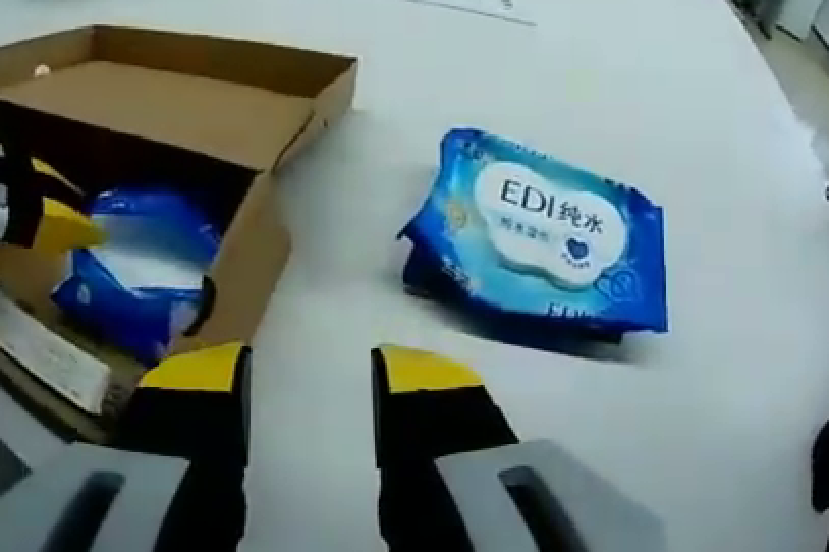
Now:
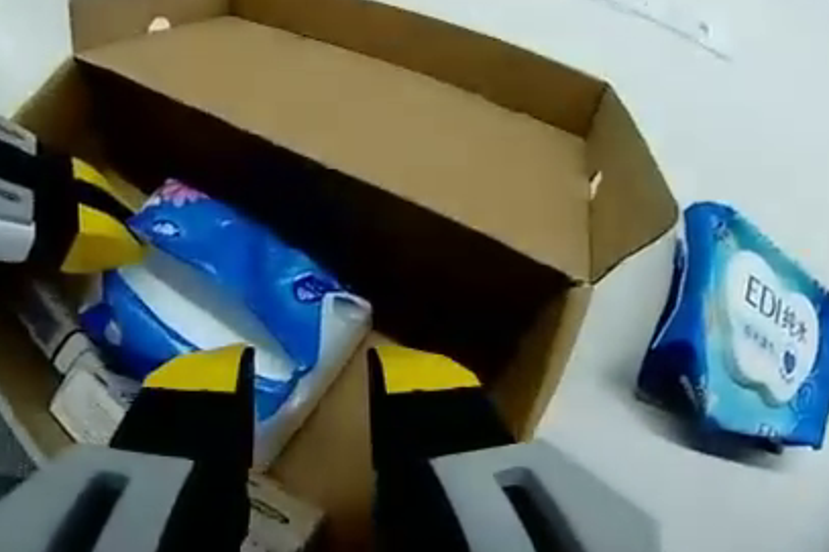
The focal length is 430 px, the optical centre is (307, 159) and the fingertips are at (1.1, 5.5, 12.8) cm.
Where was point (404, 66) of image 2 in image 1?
[217, 78]
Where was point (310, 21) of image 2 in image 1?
[152, 56]
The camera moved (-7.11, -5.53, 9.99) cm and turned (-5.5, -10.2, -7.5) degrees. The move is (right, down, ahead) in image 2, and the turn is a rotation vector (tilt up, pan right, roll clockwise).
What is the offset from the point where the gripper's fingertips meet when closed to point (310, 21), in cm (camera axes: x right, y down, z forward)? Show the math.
Same point in image 1: (152, 56)
Lens distortion: too large to triangulate
Depth by eye: about 31.1 cm
Right of the camera: about 0.3 cm
Down from the camera: about -10.4 cm
From the fingertips = (right, down, depth) - fingertips = (0.3, -10.4, 31.1) - (1.1, 5.5, 12.8) = (-0.8, -15.9, 18.3) cm
If I closed now, would that point be between the fingertips? no
